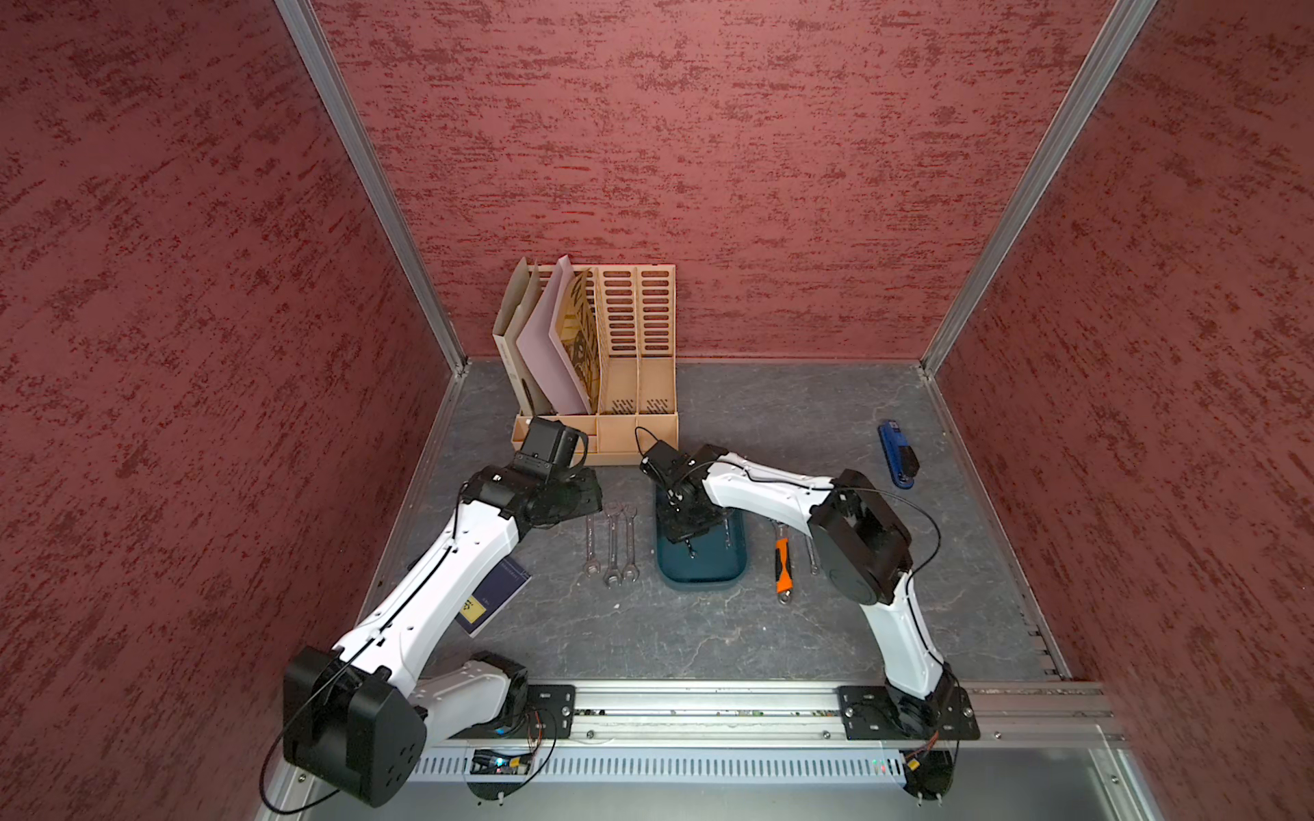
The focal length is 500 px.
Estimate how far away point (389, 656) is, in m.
0.409
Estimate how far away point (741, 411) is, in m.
1.141
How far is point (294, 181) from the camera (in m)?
0.733
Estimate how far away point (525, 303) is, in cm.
90.4
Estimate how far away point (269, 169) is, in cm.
68.5
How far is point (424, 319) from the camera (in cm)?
112.7
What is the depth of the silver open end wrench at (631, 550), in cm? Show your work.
Physical size: about 11.2 cm
Endpoints: (631, 520), (631, 581)
Size in pixels = 581 - 520 = 61 px
Distance from the camera = focal length * physical size / size in pixels = 500 * 11.2 / 61 = 91.8 cm
